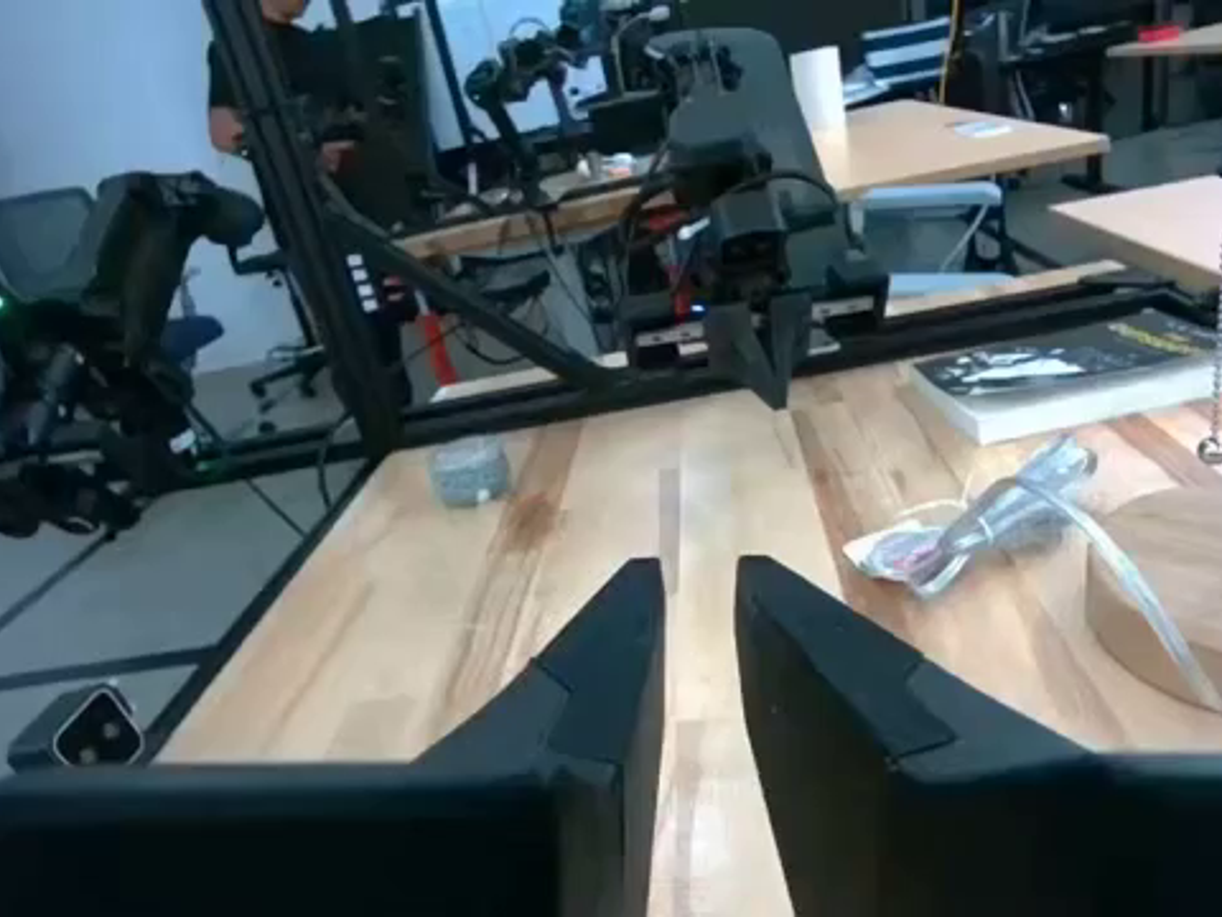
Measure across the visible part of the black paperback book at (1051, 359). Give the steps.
Real size ≈ 20.9 cm
Edges: (934, 386), (1203, 326)
Size in the image = √((1203 − 934)² + (386 − 326)²) = 276 px
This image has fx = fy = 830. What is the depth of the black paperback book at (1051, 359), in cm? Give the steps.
Distance from the camera = focal length × real size / size in the image = 830 × 20.9 / 276 = 62.9 cm
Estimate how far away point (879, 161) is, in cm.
172.5
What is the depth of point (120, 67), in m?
3.55
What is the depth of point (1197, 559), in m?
0.36
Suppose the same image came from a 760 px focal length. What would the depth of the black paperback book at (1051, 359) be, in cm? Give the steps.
Distance from the camera = focal length × real size / size in the image = 760 × 20.9 / 276 = 57.6 cm
